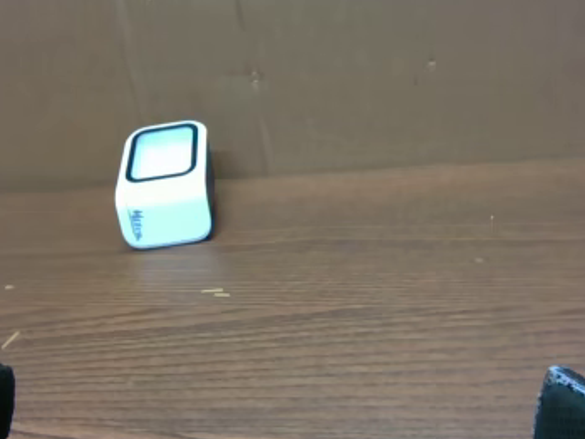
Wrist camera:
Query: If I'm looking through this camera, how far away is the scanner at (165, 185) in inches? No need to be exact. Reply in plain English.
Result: Close to 20 inches.
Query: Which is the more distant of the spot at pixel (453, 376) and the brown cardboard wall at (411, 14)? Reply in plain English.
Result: That's the brown cardboard wall at (411, 14).
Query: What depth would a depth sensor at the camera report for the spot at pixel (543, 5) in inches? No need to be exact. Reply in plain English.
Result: Estimated at 21 inches.
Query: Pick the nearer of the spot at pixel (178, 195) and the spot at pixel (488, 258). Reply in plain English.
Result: Pretty sure it's the spot at pixel (488, 258).
